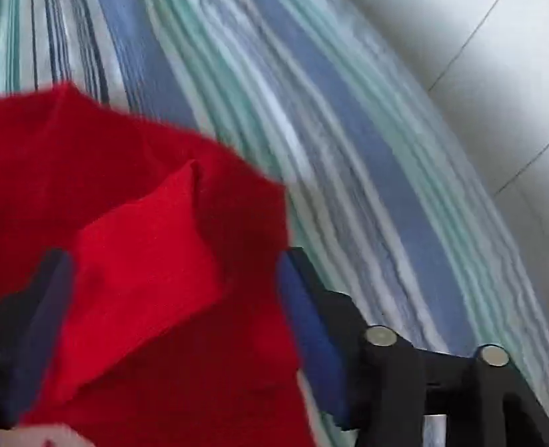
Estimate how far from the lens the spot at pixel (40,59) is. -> about 27.6 centimetres
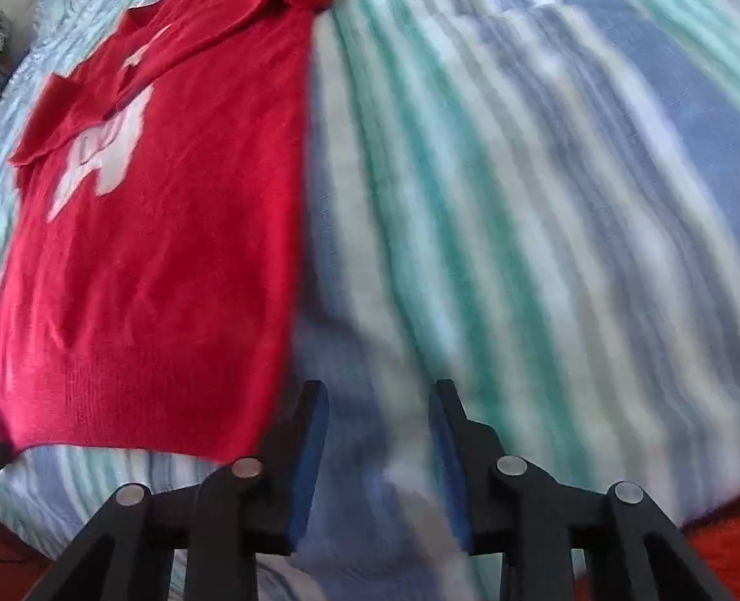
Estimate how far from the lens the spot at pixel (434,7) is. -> about 18.1 centimetres
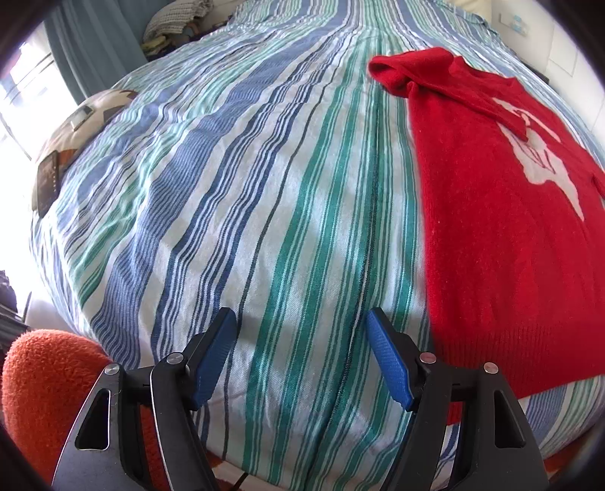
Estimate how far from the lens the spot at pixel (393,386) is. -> about 7.3 centimetres
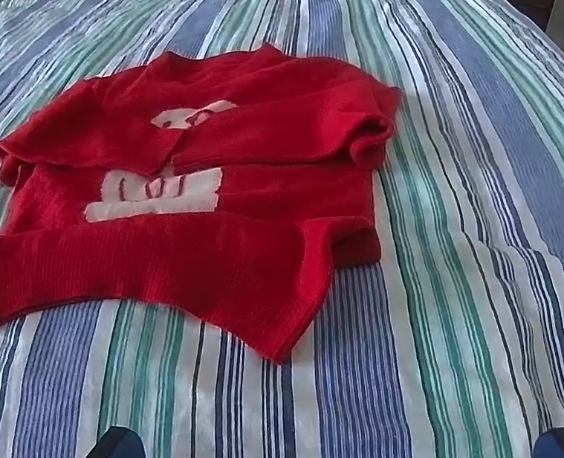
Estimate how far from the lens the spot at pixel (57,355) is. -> about 28.6 centimetres
